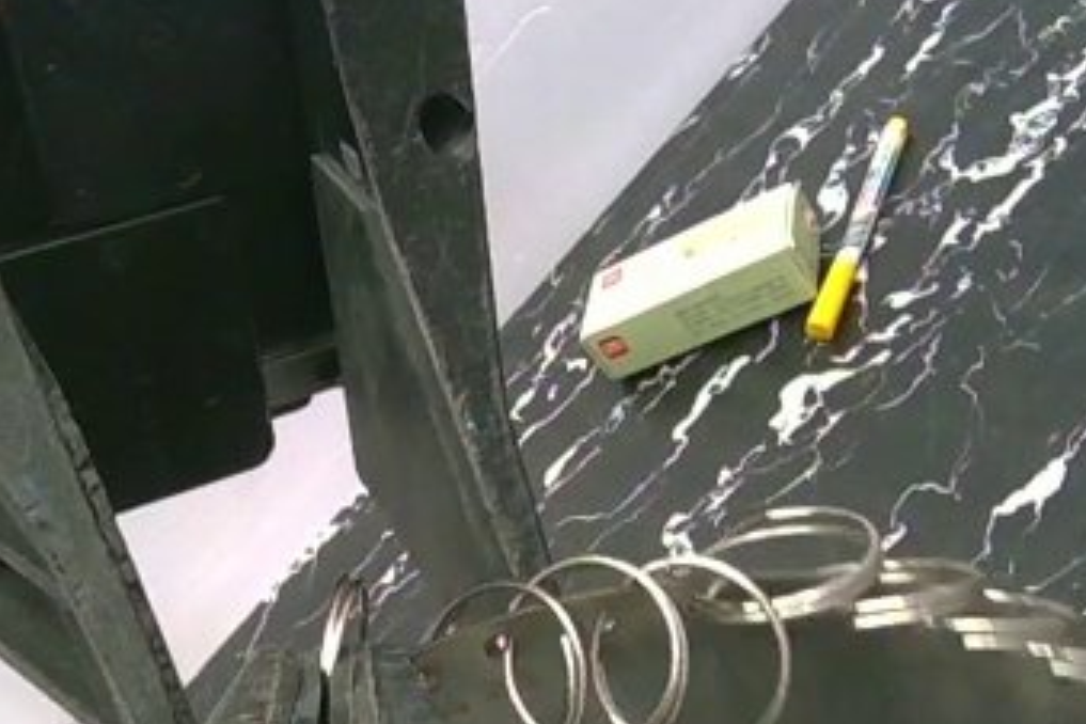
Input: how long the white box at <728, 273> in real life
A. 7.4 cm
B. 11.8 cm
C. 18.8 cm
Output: B
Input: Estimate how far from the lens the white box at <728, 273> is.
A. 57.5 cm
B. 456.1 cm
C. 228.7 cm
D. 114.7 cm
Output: A
